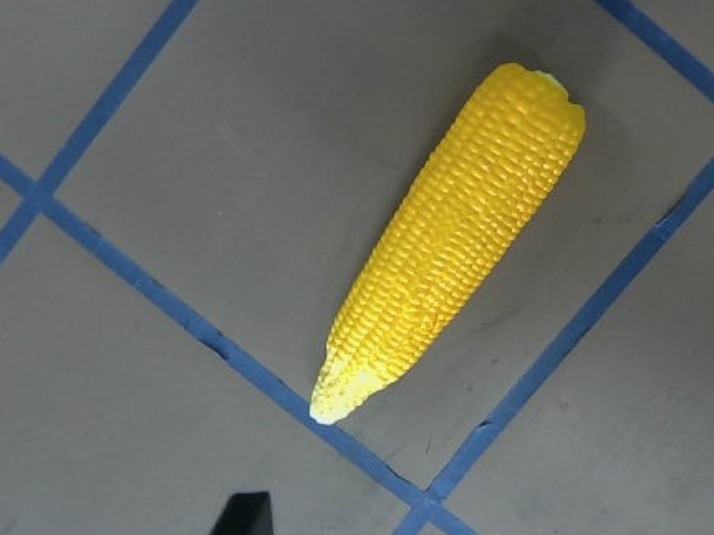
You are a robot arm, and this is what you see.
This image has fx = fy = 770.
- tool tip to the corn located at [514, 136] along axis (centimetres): 15.9
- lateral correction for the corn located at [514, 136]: right
